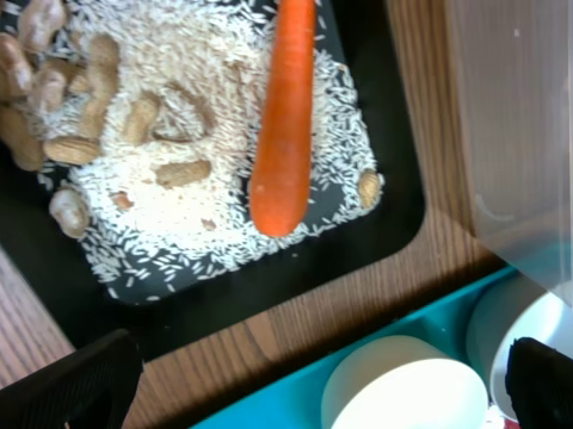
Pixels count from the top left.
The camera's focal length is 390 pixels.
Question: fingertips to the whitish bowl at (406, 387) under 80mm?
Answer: no

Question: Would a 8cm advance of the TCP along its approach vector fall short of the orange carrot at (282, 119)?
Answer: yes

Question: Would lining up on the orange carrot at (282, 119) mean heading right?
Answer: no

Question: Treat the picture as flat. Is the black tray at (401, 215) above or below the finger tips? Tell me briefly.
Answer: In the picture, the black tray at (401, 215) is above the finger tips.

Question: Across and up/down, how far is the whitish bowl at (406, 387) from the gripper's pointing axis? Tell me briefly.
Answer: It's 5cm to the right and 13cm down.

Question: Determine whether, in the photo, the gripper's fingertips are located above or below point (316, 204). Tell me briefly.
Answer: In the photo, the gripper's fingertips are below point (316, 204).

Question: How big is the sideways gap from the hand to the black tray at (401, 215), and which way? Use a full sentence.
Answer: The lateral move that lines the hand up with the black tray at (401, 215) is 4cm to the right.

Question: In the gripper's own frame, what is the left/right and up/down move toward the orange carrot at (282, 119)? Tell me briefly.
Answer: The gripper should go 2cm to the left and 3cm up.

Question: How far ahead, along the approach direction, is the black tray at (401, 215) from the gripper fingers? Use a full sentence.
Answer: The along-axis distance from the fingertips to the black tray at (401, 215) works out to 13cm.

